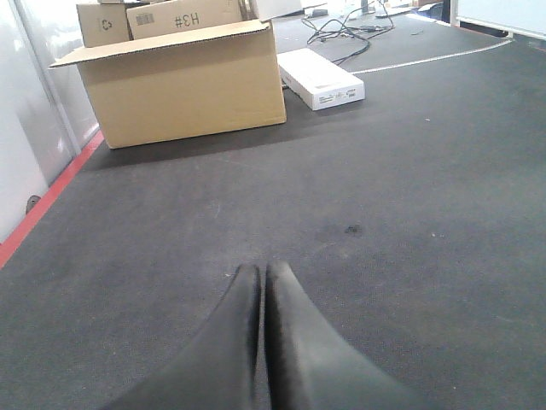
Is it the case that the spot at pixel (166, 301) is closer to the camera than the spot at pixel (301, 219)?

yes

Is it the case that the spot at pixel (404, 166) is closer to the camera than the spot at pixel (394, 85)?

yes

Is it the case that the spot at pixel (307, 29) is closer to the camera than the spot at pixel (130, 291)?

no

Please report the distance between the lens and the spot at pixel (281, 257). Round it. Tell me briefly.

Estimated at 0.57 m.

how far is the spot at pixel (307, 29) from the spot at pixel (301, 219) in real life
Round it. Tell me briefly.

Approximately 1.81 m.

